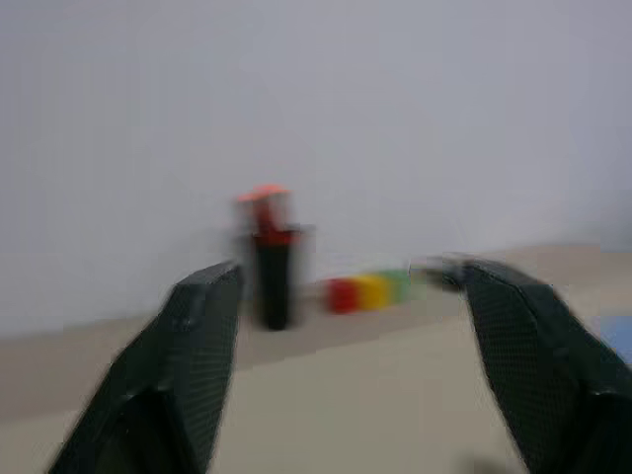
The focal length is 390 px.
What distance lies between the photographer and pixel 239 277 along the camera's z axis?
0.333 feet

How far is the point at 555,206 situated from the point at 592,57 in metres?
0.323

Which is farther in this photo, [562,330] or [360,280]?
[360,280]

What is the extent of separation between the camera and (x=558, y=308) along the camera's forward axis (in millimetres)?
70

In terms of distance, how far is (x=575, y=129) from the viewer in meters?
0.841

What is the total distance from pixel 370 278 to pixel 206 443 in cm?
52.9

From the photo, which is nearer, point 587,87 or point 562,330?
point 562,330

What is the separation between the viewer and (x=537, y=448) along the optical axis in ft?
0.225

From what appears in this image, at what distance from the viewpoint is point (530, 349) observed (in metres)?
0.069

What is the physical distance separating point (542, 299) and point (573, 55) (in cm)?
97.2

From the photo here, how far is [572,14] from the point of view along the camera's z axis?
2.601 feet

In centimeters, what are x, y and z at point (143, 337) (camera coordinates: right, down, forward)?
(-2.9, 1.7, 6.6)

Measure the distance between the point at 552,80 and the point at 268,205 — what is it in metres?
0.684

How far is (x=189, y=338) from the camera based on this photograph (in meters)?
0.065

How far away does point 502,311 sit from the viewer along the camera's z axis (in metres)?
0.080

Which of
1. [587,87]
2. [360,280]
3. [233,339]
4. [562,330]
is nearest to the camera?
[562,330]

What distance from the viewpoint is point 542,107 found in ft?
2.649

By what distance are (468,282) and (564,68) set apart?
0.932m

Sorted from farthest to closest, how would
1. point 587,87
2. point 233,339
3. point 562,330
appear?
point 587,87
point 233,339
point 562,330

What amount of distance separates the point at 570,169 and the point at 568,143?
0.188 ft

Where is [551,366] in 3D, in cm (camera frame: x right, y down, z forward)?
(3.8, 2.1, 6.3)

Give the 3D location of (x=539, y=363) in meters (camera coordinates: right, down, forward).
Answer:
(0.038, 0.022, 0.066)
